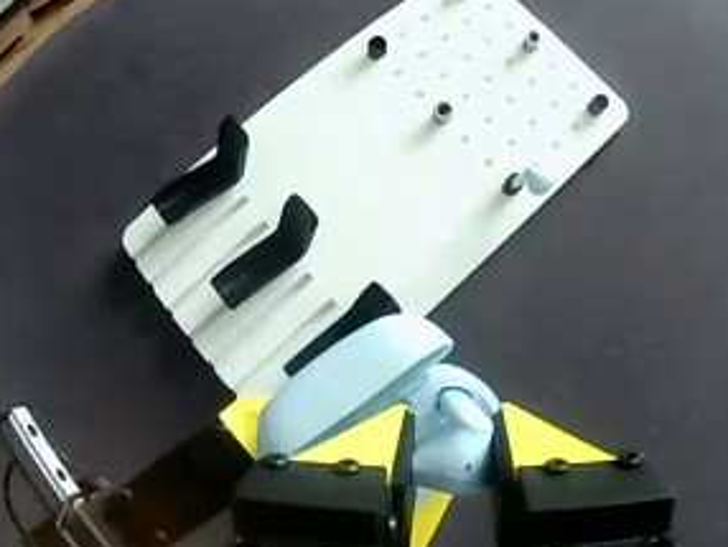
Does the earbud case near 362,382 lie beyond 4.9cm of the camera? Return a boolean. true
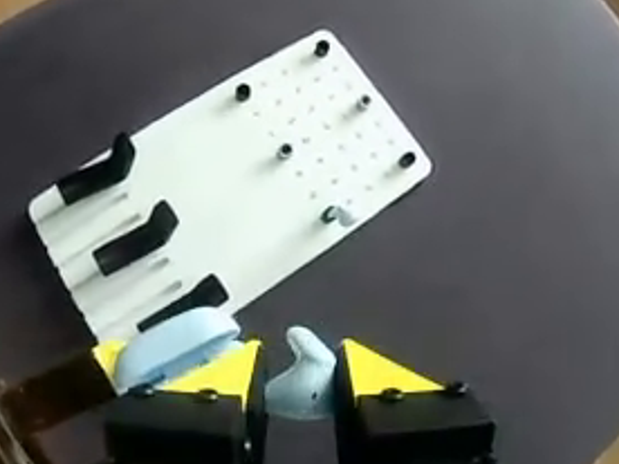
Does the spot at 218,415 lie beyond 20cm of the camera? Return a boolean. false
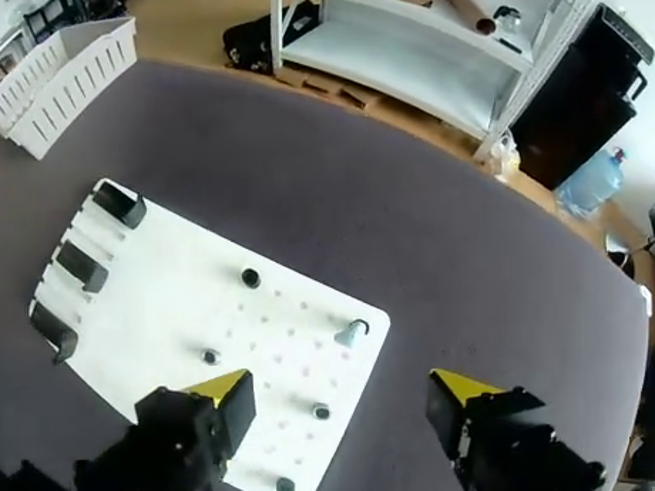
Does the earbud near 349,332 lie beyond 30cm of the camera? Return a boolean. false
